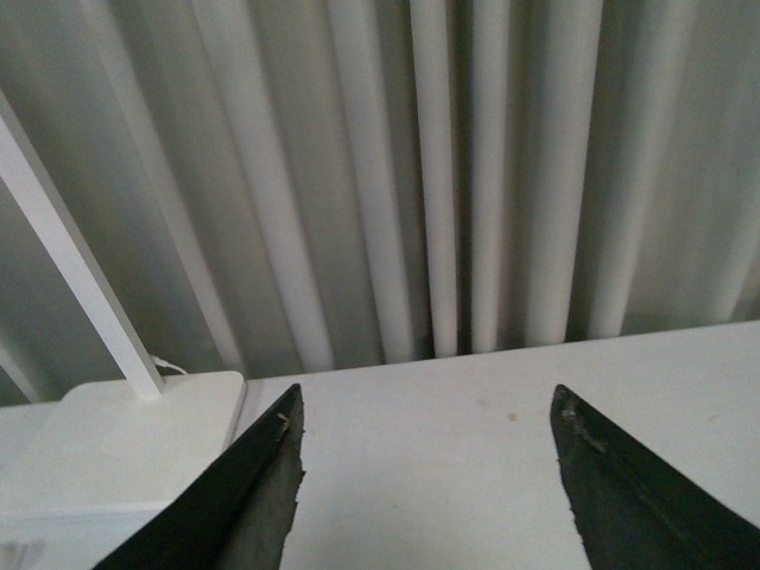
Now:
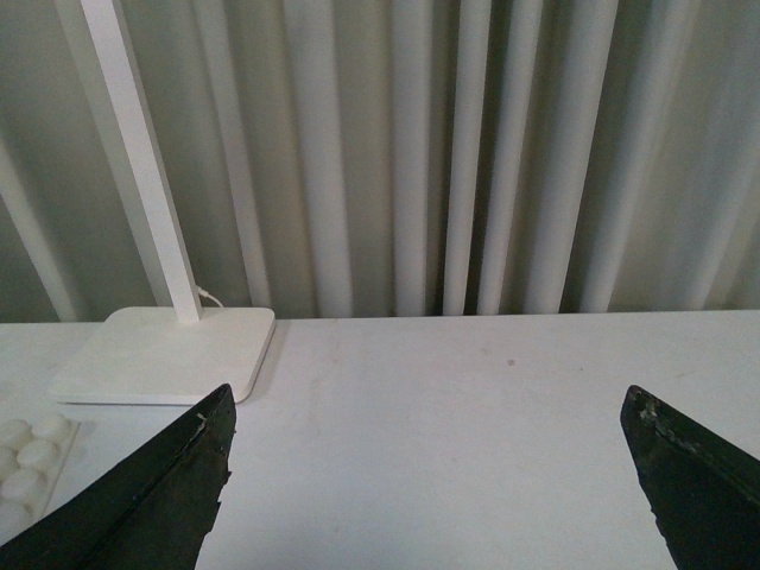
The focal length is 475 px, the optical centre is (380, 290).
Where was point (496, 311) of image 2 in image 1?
[494, 346]
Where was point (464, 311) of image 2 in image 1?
[458, 350]
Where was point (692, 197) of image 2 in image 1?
[711, 197]
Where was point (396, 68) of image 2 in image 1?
[342, 93]
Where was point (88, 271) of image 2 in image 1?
[41, 342]
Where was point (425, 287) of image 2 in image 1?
[411, 327]
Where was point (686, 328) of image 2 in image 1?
[714, 348]
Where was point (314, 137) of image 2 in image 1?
[259, 181]
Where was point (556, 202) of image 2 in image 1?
[550, 224]
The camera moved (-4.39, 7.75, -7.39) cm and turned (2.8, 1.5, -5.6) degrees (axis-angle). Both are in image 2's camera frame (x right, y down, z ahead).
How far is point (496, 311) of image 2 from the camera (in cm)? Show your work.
Same point in image 1: (494, 346)
Lens distortion: small
Corrected for the turn = (494, 346) rotated by (-2.8, -1.5, 5.6) degrees = (475, 380)
Parallax in y = 380 − 311 = 69 px
Pixels from centre = 380 − 290 = 90 px
Depth = (focal length × move down − pixels from centre × move ahead) / parallax = (475 × 7.75 − 90 × (-7.39)) / 69 = (3681.25 − (-665.1)) / 69 = 4346.35 / 69 = 63.0 cm
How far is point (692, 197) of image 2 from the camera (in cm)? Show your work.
Same point in image 1: (711, 197)
Lens distortion: small
Corrected for the turn = (711, 197) rotated by (-2.8, -1.5, 5.6) degrees = (697, 254)
Parallax in y = 254 − 197 = 57 px
Pixels from centre = 254 − 290 = -36 px
Depth = (focal length × move down − pixels from centre × move ahead) / parallax = (475 × 7.75 − (-36) × (-7.39)) / 57 = (3681.25 − 266.04) / 57 = 3415.21 / 57 = 59.9 cm
